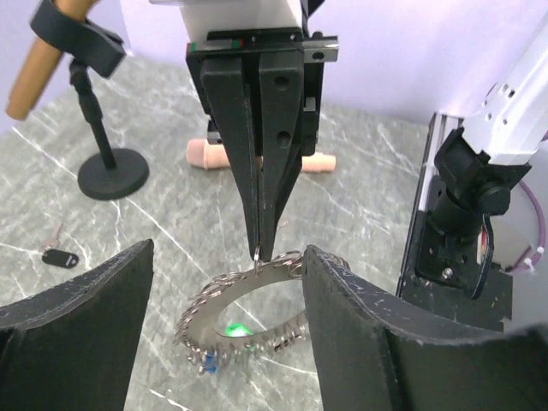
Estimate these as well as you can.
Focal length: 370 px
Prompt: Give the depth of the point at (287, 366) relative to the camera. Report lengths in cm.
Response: 39.6 cm.

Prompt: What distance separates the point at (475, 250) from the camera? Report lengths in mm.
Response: 504 mm.

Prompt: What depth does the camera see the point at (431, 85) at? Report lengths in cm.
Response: 70.7 cm.

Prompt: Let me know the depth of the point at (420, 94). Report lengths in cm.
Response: 72.7 cm.

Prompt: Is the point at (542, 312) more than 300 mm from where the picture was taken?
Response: Yes.

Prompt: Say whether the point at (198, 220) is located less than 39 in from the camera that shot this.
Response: Yes.

